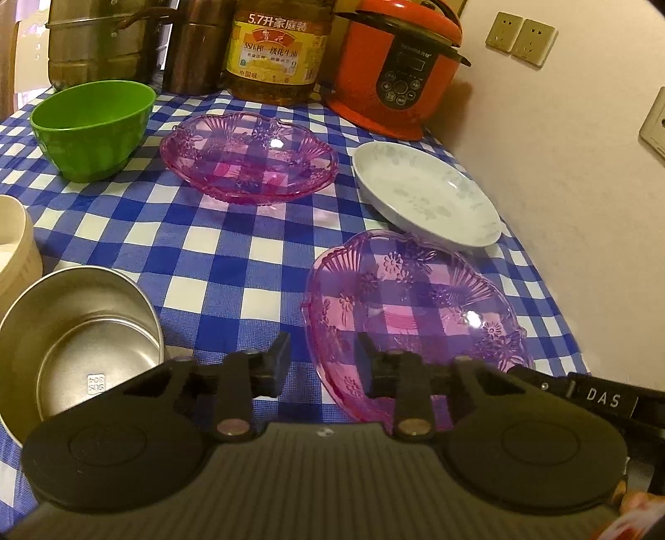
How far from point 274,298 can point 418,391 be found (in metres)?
0.162

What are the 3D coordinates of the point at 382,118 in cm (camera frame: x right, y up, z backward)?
(10.2, 25.1, -49.4)

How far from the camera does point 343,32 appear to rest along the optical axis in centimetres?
50.1

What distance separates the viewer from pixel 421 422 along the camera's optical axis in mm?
61

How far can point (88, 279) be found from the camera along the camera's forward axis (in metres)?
0.145

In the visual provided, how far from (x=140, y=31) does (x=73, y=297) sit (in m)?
0.490

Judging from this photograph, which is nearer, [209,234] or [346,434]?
[346,434]

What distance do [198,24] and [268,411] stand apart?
568 millimetres

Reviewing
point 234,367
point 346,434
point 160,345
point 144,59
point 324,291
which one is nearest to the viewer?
point 346,434

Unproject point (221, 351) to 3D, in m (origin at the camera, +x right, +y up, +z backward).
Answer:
(-0.066, -0.057, -0.184)

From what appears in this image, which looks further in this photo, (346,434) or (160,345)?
(160,345)

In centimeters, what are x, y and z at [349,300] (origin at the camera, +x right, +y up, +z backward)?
(1.8, -2.8, -22.3)

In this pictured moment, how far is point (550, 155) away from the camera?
348 millimetres

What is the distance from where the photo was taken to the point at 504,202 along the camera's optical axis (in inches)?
17.55

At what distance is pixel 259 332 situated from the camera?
20.2 centimetres

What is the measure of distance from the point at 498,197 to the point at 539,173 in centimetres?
9.5

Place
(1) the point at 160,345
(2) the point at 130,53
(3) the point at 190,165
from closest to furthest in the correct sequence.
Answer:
(1) the point at 160,345, (3) the point at 190,165, (2) the point at 130,53

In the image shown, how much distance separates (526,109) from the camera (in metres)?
0.383

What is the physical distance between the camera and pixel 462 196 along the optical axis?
0.400 m

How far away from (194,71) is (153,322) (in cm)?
50.0

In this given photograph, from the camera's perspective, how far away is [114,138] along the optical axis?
0.227m

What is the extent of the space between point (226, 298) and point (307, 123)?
0.351 m

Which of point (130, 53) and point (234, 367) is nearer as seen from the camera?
point (234, 367)
